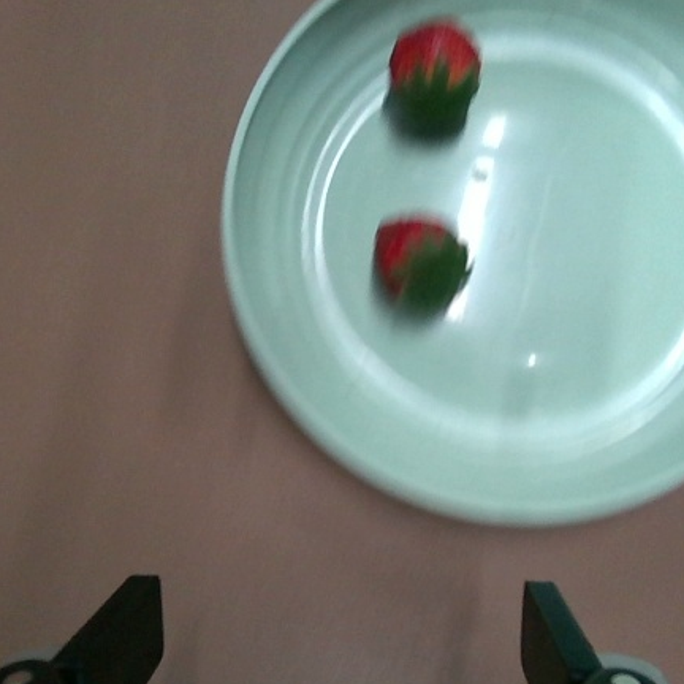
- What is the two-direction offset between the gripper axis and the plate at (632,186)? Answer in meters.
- In the tool frame, pointing the fingers straight at the plate at (632,186) calls for a shift of 0.101 m to the right and 0.128 m up.
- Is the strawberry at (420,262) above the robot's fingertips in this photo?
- Yes.
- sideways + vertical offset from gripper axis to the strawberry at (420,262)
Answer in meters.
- The sideways and vertical offset from the gripper's axis to the strawberry at (420,262) is 0.022 m to the right and 0.098 m up.
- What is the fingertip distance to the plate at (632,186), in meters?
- roughly 0.176 m
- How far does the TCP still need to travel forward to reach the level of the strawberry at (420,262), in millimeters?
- Estimated 38 mm.
